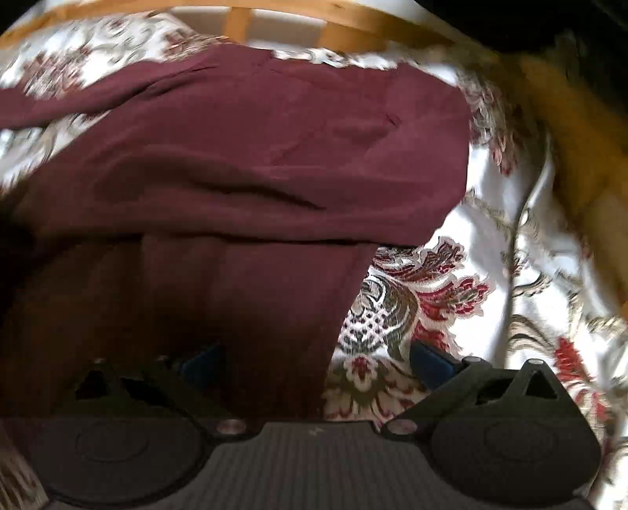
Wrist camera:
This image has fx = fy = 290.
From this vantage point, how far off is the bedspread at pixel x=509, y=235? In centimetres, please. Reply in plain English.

The camera is separated from the bedspread at pixel x=509, y=235 by 22.0 cm.

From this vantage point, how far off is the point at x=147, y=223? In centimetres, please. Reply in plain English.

The camera is separated from the point at x=147, y=223 by 16.5 cm.

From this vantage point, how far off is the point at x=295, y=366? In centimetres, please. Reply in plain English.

The camera is separated from the point at x=295, y=366 by 13.7 cm.

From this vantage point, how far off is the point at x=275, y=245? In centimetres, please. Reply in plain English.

The camera is separated from the point at x=275, y=245 by 17.5 cm.

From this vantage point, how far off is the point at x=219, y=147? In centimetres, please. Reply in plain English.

The camera is separated from the point at x=219, y=147 by 24.6 cm.

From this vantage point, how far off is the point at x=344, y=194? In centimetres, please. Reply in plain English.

The camera is separated from the point at x=344, y=194 by 20.8 cm.

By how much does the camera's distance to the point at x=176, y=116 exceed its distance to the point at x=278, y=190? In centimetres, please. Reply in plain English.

Depth-wise, the point at x=176, y=116 exceeds the point at x=278, y=190 by 5.5 cm.

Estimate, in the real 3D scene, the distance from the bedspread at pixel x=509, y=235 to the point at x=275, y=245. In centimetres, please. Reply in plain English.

Taking depth into account, the bedspread at pixel x=509, y=235 and the point at x=275, y=245 are 20.5 cm apart.

